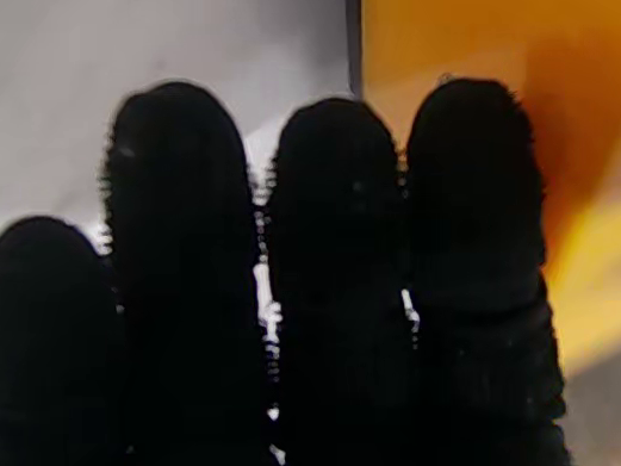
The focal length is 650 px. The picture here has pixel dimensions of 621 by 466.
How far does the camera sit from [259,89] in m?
0.165

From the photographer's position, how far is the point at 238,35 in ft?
0.485

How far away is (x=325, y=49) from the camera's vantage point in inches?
6.49

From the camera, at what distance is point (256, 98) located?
6.60 inches

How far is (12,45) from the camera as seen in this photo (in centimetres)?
12.4

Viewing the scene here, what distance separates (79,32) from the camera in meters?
0.128

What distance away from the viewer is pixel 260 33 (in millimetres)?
150

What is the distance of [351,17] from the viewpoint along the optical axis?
0.156 m

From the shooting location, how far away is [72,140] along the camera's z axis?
0.150 metres
